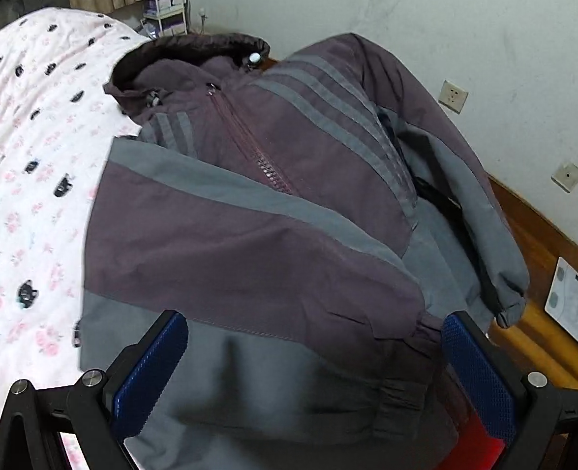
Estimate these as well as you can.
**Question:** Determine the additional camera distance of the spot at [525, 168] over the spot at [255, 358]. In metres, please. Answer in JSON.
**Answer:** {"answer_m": 0.590}

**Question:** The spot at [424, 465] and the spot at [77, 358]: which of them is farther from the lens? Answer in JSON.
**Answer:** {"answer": "spot at [77, 358]"}

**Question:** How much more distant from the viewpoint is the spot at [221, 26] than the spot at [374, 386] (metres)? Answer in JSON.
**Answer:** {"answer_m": 1.301}

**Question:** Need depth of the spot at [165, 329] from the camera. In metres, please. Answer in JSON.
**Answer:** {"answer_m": 0.094}

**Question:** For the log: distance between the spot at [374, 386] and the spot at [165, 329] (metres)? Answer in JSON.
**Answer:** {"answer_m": 0.090}

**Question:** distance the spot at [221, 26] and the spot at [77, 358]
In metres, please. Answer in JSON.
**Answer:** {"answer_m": 1.819}

